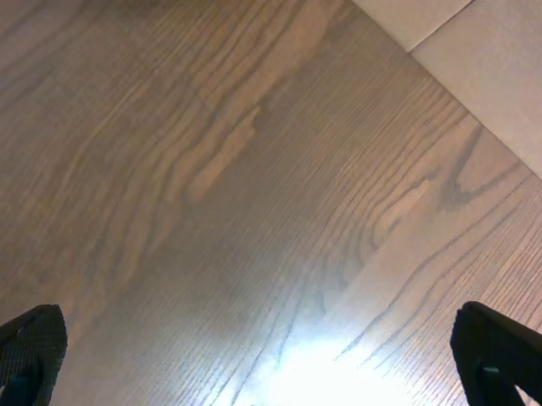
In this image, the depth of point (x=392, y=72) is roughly 40.3 cm.
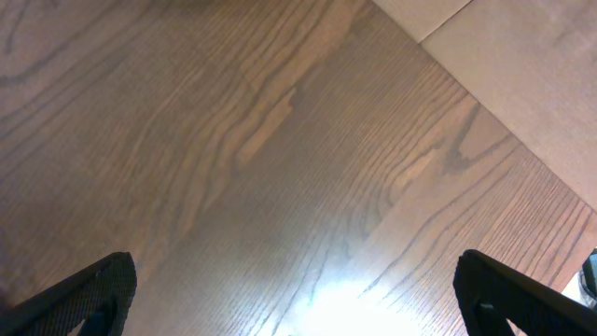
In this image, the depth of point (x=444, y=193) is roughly 40.4 cm.
